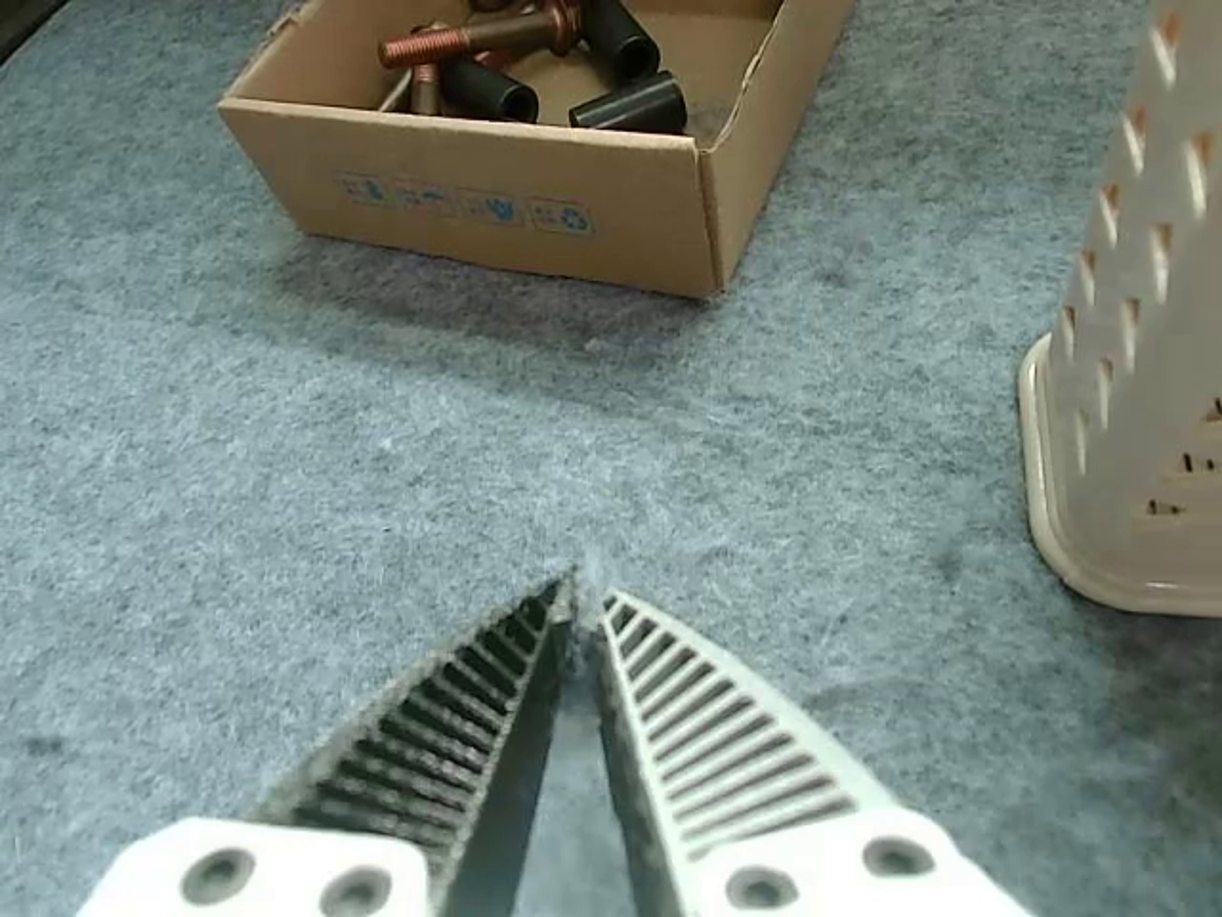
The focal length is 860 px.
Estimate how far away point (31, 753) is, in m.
0.20
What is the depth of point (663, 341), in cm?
23.5
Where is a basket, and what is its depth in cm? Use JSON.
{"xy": [1148, 384], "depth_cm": 13.5}
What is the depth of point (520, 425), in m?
0.23
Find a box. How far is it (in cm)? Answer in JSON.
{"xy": [552, 190], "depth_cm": 22.3}
